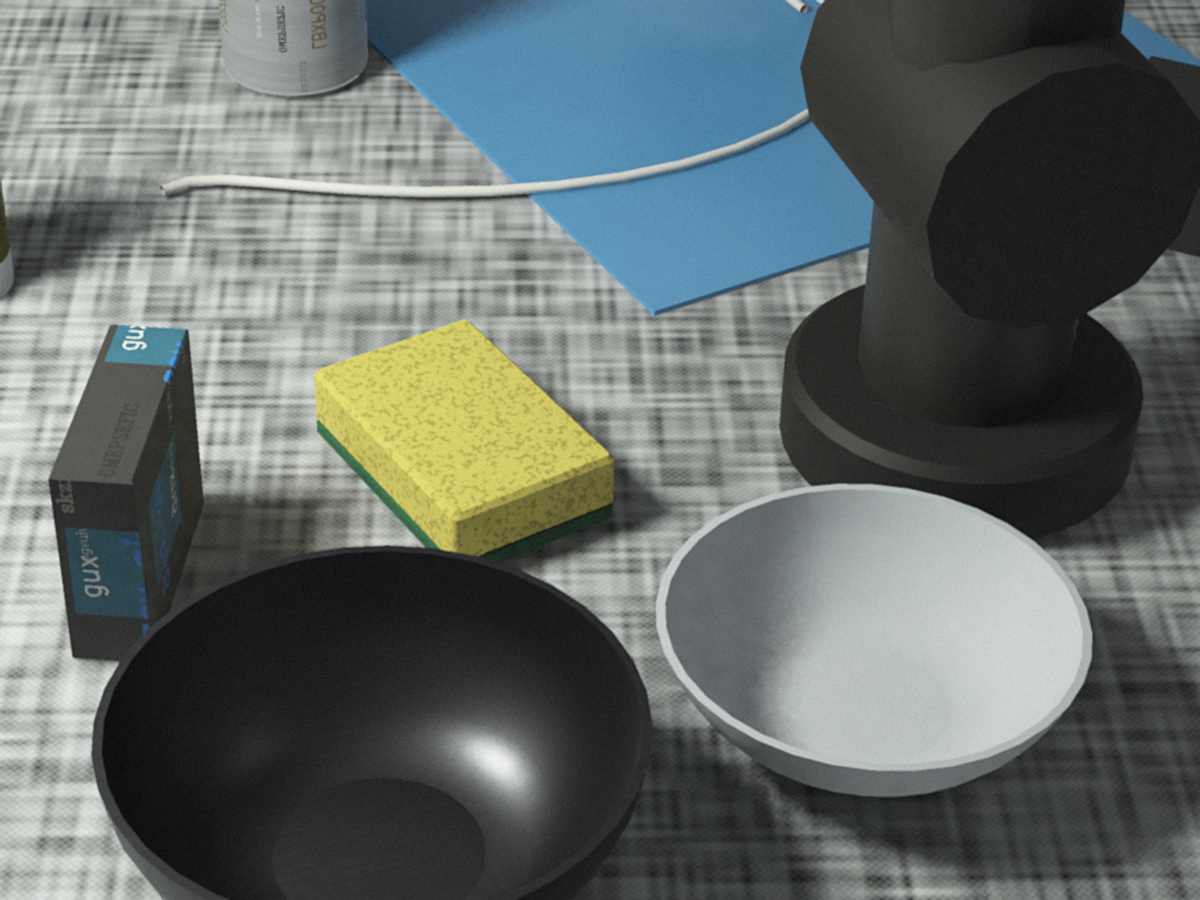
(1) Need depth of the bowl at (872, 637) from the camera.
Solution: about 0.90 meters
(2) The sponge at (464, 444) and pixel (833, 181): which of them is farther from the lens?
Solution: pixel (833, 181)
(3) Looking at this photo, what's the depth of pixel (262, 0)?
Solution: about 1.16 meters
